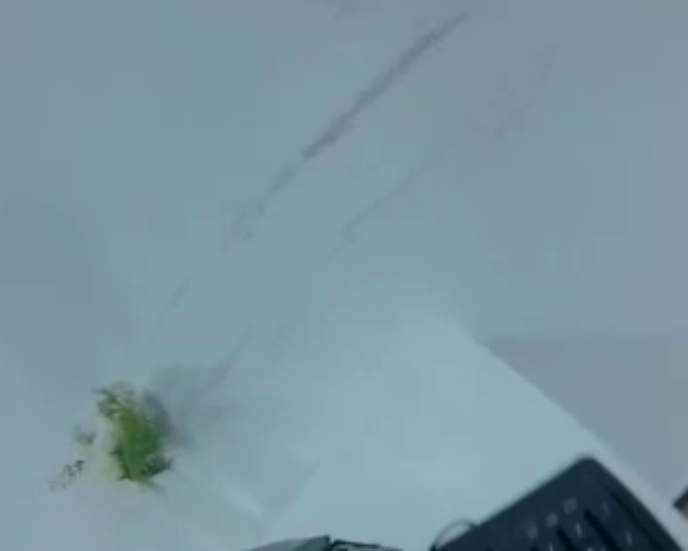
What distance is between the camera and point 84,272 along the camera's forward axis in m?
0.427

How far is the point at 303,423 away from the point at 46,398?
45.8cm

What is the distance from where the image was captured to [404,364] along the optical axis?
1.485 ft

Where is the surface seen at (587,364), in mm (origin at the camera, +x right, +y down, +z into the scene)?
(390, 120, 466)

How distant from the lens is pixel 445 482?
0.892ft

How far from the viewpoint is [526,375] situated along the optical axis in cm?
46.3

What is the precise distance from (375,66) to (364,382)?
0.412 meters

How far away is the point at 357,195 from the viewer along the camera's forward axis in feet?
1.424

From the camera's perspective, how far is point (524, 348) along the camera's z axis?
18.08 inches

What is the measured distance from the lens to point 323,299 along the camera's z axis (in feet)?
1.449

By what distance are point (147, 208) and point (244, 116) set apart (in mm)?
171

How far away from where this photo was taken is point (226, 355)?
17.40 inches

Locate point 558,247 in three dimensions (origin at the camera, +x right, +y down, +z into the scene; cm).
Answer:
(29.9, -5.2, 45.1)

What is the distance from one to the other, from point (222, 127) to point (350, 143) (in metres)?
0.160

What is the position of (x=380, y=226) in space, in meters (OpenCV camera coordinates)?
(0.045, -0.061, 0.438)

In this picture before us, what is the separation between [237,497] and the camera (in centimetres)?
46.0

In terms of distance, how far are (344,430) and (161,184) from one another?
0.423m

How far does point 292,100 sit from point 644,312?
611mm
